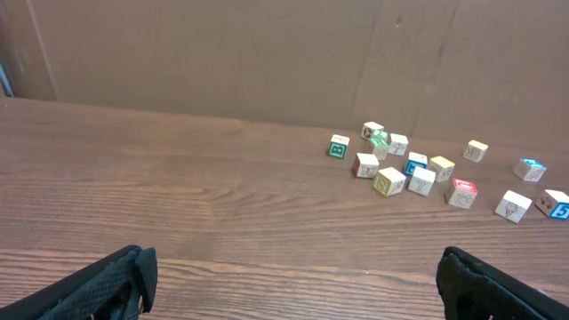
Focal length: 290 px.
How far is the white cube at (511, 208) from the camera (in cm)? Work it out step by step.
Actual span ≈ 3.7 cm
Edge pixels: (507, 218), (519, 195)
Apparent span = √((519 − 507)² + (218 − 195)²) = 26 px
Depth = focal length × actual span ÷ apparent span = 290 × 3.7 ÷ 26 = 41.3 cm
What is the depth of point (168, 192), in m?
0.383
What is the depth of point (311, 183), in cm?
44.1
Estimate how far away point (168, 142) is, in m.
0.498
